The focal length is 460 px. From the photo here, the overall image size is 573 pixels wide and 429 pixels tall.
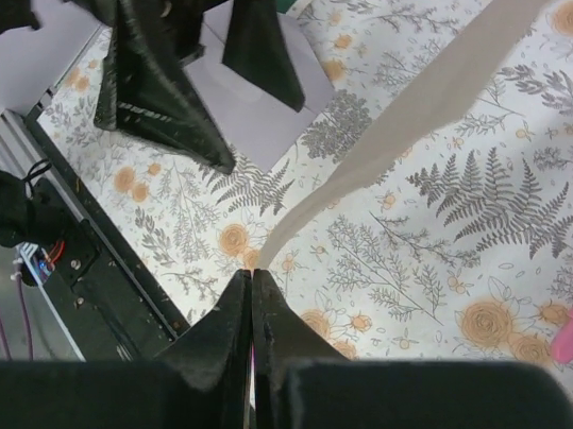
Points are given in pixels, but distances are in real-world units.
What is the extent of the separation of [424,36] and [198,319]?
0.422 metres

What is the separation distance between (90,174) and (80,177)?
0.073 feet

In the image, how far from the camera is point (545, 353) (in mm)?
411

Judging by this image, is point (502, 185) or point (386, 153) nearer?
point (502, 185)

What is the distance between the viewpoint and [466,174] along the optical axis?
0.475 meters

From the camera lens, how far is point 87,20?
31.63 inches

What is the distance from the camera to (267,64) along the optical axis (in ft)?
1.112

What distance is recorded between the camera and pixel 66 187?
27.89 inches

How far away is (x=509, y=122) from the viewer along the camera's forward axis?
0.471 m

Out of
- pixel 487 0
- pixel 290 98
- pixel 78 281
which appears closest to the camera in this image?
pixel 290 98

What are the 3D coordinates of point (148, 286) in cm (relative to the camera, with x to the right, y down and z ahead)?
(-18.5, 9.6, 60.1)

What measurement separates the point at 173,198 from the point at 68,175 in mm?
222

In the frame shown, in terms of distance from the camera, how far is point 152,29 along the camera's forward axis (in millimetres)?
238

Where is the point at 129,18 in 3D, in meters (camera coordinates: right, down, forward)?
(-0.079, -0.099, 0.227)

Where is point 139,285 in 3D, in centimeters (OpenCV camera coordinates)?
(-19.9, 9.5, 60.7)

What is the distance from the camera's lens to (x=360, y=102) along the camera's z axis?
0.541 m

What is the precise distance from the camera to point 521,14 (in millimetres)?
493

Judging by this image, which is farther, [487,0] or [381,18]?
[381,18]

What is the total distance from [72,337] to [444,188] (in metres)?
0.524

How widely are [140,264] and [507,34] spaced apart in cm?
51.4

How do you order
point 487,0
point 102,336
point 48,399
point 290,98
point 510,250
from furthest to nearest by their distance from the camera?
point 102,336 → point 487,0 → point 510,250 → point 290,98 → point 48,399

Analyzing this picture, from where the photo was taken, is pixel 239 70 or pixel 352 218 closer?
pixel 239 70

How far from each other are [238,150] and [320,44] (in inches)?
6.61
